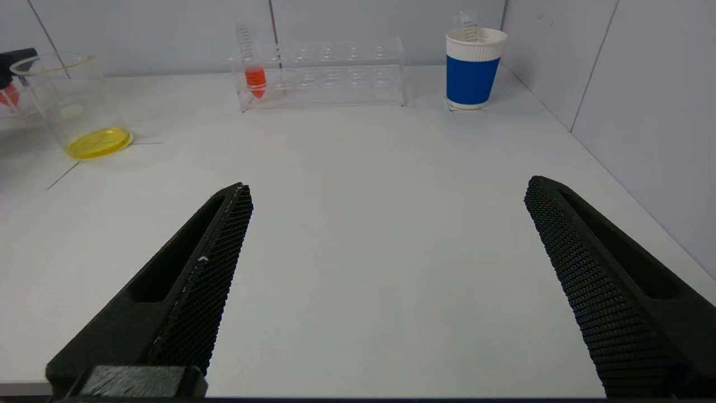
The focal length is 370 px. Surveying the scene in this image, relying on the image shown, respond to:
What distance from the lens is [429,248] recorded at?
299 millimetres

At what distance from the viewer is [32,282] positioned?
11.18 inches

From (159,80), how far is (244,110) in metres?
0.243

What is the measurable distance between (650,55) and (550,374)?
29.3 cm

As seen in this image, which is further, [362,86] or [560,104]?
[362,86]

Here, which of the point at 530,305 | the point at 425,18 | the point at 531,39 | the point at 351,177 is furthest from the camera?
the point at 425,18

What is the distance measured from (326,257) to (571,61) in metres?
0.383

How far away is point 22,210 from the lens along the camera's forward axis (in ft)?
1.176

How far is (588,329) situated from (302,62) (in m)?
0.672

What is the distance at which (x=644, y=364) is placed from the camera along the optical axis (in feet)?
0.233

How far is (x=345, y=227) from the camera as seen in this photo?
1.058ft

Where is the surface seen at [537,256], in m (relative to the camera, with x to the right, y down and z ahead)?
(0.141, 0.040, 0.288)

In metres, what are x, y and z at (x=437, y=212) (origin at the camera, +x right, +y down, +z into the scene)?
(0.070, 0.006, 0.334)

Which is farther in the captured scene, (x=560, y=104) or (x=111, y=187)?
(x=560, y=104)

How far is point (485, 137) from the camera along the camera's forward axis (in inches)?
17.35

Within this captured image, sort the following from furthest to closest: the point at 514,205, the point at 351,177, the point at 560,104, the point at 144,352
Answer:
the point at 560,104, the point at 351,177, the point at 514,205, the point at 144,352

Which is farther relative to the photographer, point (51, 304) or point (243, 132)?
point (243, 132)

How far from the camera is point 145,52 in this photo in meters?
0.654

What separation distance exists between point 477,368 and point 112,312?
0.668ft

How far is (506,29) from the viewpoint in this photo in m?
0.623

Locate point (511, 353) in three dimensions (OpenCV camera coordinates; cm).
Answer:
(9.4, 9.1, 22.5)

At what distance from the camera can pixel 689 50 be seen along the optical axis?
28.1 cm

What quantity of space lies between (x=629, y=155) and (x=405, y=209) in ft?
0.737
